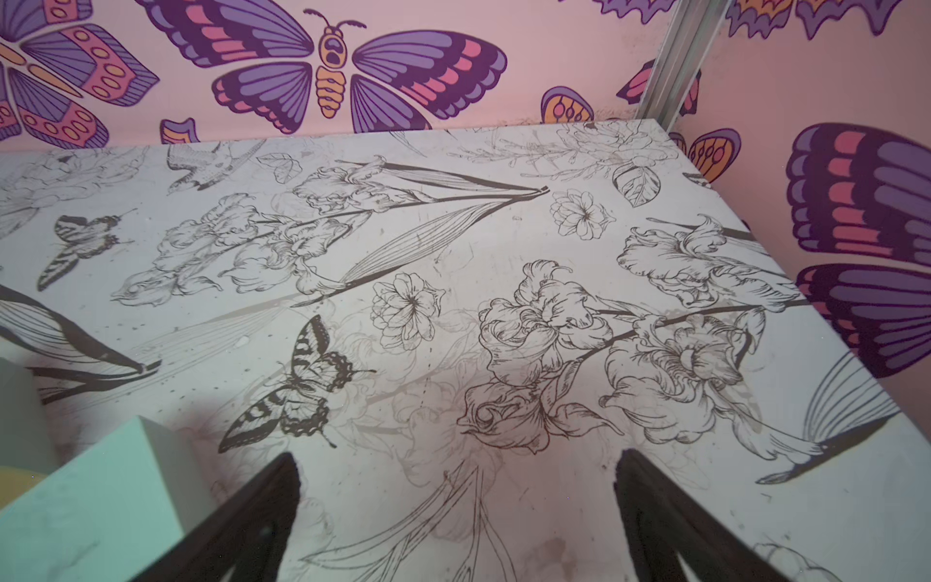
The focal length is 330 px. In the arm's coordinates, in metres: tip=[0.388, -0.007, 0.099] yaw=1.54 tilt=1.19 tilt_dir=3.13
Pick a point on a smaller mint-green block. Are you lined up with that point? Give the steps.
Smaller mint-green block: pixel (118, 506)
Where the gripper would land if it went straight down: (464, 524)
Offset right in the image ~ -0.146 m
Offset up in the image ~ 0.000 m
Image right, in the arm's axes = (cos(yaw), sin(yaw)) = (cos(1.54), sin(1.54)) = (0.031, 1.000)
Image up, in the arm's axes = (-sin(yaw), cos(yaw)) = (-1.000, 0.031)
Move = offset right * image right + offset up * image up = -0.146 * (0.031, 1.000) + 0.000 * (-1.000, 0.031) = (-0.005, -0.146) m
Goal = tip + move = (0.388, -0.007) + (-0.005, -0.146) = (0.383, -0.153) m
Distance to move = sqrt((-0.005)**2 + (-0.146)**2) = 0.146 m
Lined up (within 0.02 m)? 0.146 >= 0.02, so no
